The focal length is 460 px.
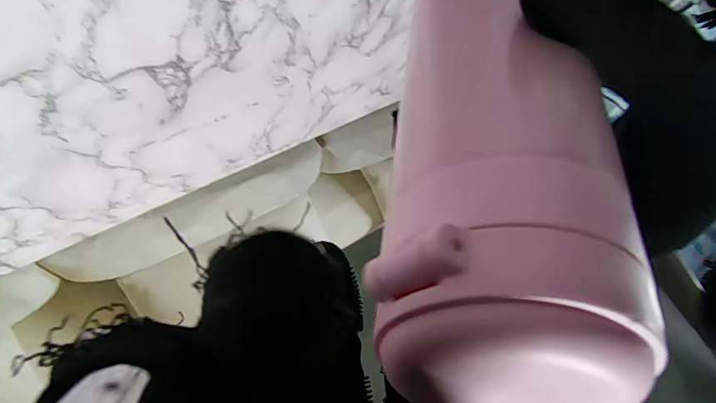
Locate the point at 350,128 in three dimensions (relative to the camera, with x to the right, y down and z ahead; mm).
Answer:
(-16, -130, 847)

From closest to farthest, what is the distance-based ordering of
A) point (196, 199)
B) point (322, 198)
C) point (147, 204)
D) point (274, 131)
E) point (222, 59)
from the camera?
point (222, 59)
point (147, 204)
point (274, 131)
point (196, 199)
point (322, 198)

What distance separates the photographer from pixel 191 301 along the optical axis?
603 mm

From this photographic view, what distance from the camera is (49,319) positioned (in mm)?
509

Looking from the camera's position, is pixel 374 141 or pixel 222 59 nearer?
pixel 222 59

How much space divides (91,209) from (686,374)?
1.213 metres

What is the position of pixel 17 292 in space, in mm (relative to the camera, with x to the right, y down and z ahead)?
(-387, 103, 489)

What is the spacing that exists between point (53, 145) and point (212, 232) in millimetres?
372

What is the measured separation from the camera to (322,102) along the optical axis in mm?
510

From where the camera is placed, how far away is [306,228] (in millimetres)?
733

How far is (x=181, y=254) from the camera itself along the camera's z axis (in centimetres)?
61.9

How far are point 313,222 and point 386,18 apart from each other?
389 mm

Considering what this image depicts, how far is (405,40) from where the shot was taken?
0.497m

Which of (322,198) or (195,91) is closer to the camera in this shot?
(195,91)

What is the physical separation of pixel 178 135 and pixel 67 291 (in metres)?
0.308

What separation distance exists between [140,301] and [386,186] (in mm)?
458

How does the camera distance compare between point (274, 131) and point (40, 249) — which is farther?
point (274, 131)

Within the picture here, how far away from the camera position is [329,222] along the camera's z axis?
762 millimetres

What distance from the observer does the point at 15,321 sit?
484 millimetres

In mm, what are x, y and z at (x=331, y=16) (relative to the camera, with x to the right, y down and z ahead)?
(-21, -139, 359)

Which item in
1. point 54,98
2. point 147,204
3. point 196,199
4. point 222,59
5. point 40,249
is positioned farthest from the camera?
point 196,199

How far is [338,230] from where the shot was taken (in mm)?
765

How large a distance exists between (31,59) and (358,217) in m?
0.607
